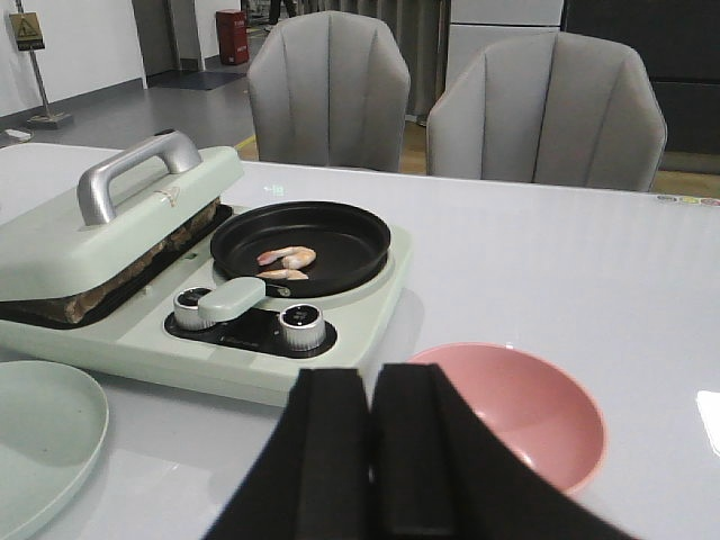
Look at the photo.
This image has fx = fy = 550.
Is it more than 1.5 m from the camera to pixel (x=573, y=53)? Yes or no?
No
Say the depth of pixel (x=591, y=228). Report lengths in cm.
70.2
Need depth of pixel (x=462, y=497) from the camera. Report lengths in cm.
7.4
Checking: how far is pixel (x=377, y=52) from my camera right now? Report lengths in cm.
165.7
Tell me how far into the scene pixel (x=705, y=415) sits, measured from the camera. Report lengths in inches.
16.4
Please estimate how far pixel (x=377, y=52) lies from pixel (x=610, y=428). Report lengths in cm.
145.5
